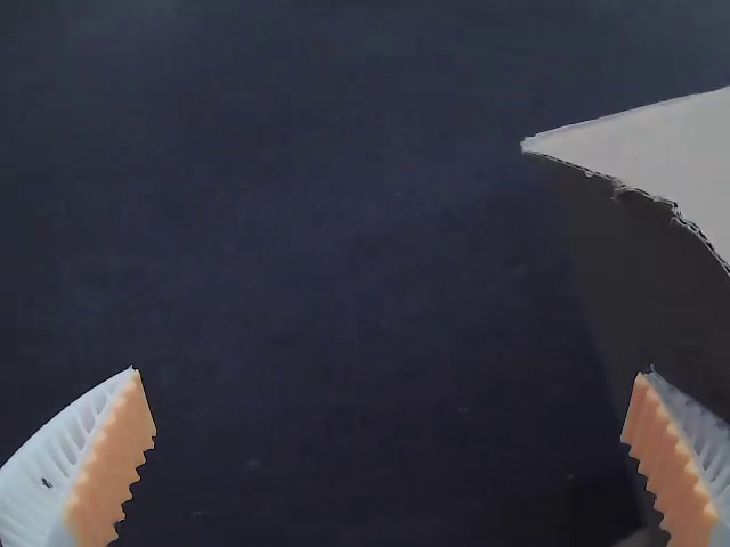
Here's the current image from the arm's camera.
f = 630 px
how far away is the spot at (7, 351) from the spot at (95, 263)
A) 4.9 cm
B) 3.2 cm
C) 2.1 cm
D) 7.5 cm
D
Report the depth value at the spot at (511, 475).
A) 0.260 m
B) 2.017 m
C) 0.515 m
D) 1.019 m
A
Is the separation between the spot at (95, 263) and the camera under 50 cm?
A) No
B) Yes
B
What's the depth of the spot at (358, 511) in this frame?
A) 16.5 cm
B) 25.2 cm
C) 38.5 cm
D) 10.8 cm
B
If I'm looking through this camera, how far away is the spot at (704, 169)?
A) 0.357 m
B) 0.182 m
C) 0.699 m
B
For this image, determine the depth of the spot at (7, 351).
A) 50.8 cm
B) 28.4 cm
B
